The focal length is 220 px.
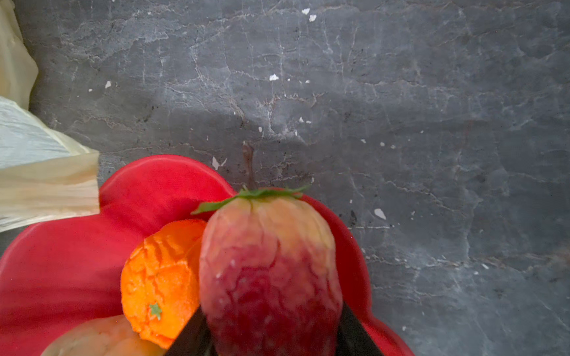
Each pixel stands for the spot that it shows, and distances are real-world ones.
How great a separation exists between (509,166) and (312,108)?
0.141 metres

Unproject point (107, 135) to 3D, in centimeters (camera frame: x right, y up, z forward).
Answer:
(-14.6, 3.3, 17.6)

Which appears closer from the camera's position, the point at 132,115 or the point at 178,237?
the point at 178,237

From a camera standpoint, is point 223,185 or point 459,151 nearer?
point 223,185

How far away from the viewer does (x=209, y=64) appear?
17.3cm

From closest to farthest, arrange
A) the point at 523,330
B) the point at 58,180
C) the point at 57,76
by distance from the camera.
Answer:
1. the point at 58,180
2. the point at 523,330
3. the point at 57,76

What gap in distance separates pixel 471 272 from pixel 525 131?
0.098 m

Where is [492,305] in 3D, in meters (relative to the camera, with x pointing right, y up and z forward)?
(0.140, -0.080, 0.156)

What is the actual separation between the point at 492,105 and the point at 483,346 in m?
0.154

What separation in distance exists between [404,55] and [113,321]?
26.3 centimetres

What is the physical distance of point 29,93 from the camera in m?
0.181

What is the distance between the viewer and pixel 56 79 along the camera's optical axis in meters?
0.180

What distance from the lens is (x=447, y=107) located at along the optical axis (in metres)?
0.163

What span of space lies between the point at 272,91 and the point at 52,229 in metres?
0.161

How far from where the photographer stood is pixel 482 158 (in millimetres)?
160

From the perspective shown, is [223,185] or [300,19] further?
[300,19]

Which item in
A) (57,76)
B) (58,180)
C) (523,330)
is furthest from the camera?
(57,76)

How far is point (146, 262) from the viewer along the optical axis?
11.4cm

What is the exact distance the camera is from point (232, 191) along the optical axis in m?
0.119

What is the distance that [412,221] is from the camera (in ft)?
0.529

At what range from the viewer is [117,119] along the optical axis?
6.92 inches

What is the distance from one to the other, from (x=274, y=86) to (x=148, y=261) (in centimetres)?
13.7

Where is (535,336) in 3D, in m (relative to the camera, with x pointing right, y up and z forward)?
(0.165, -0.097, 0.154)
